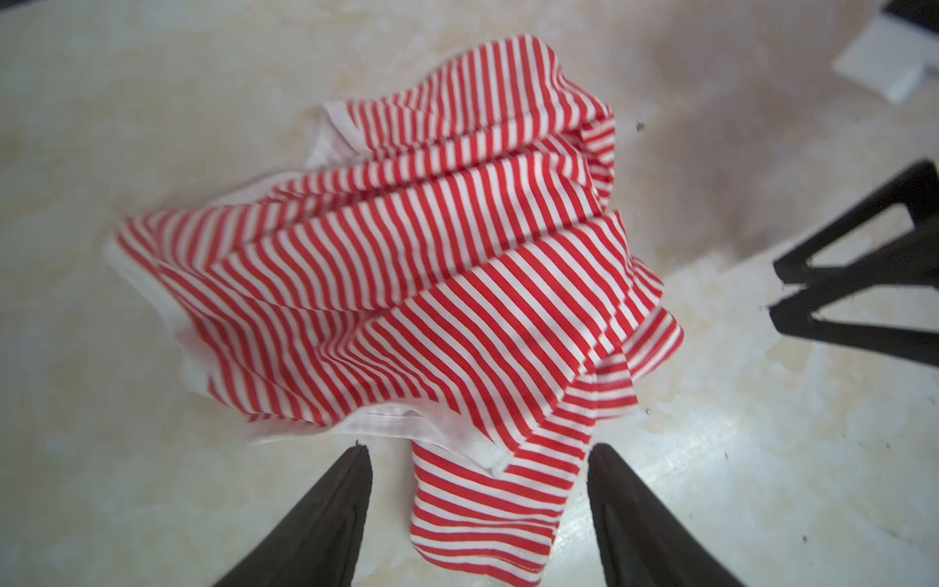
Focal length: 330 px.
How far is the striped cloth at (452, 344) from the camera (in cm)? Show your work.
True size ~ 32.2 cm
Edges: (325, 124), (557, 526)
Size in pixels = sqrt((557 - 325)**2 + (526 - 124)**2) = 464 px
Distance = focal length * true size / size in pixels = 330 * 32.2 / 464 = 22.9 cm
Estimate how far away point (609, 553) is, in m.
0.082
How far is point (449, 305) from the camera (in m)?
0.215
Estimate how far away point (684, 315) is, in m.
0.245
